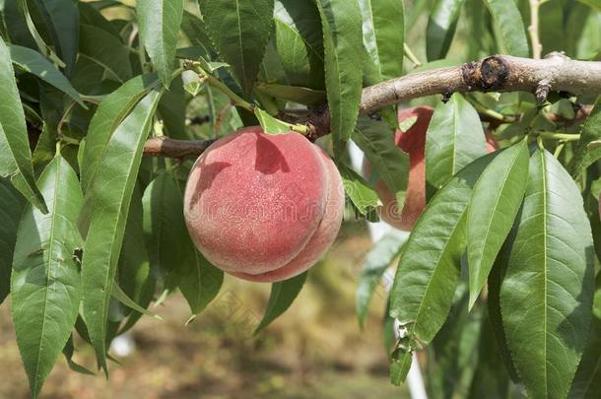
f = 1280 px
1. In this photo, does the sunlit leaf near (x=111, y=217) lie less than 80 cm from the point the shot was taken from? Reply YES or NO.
YES
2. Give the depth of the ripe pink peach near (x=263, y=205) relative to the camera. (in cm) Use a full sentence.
Relative to the camera, the ripe pink peach near (x=263, y=205) sits at a depth of 62.2 cm.
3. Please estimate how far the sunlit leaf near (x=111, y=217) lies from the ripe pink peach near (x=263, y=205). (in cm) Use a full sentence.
The Euclidean distance from the sunlit leaf near (x=111, y=217) to the ripe pink peach near (x=263, y=205) measures 7.9 cm.
